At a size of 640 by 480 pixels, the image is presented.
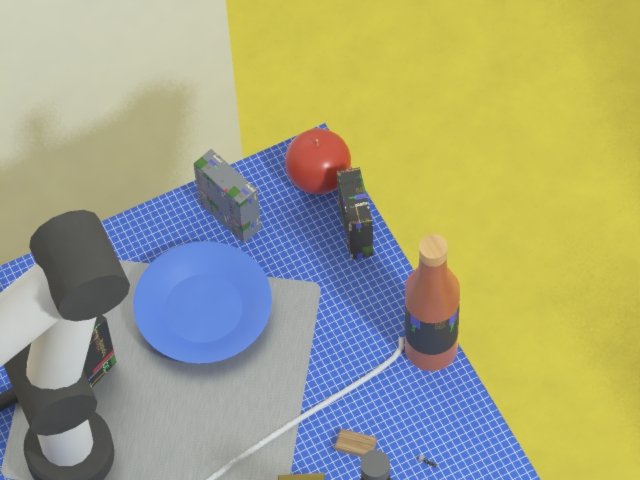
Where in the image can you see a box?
[227,195]

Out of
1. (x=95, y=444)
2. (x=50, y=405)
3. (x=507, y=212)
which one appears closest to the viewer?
(x=50, y=405)

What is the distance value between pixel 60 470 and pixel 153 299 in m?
0.244

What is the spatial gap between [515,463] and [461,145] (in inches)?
39.44

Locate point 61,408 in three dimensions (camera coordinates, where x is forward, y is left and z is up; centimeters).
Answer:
(248.2, 26.7, -17.4)

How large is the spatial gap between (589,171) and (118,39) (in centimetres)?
80.1

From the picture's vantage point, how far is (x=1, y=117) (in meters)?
3.139

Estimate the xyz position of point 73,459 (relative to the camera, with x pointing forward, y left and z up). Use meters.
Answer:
(2.616, 0.268, -0.239)

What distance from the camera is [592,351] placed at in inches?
133.76

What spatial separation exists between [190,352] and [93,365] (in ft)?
0.371

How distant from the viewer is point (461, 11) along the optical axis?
369.8 cm

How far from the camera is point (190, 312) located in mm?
2753

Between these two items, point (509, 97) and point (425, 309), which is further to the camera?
point (509, 97)

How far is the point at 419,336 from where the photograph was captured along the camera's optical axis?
2647 millimetres

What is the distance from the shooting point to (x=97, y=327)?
2631mm

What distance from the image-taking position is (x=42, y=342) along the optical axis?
241.8cm

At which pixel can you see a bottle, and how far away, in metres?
(432, 308), 2.588 metres

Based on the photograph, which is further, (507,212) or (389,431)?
(507,212)

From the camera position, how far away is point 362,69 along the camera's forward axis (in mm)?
3650
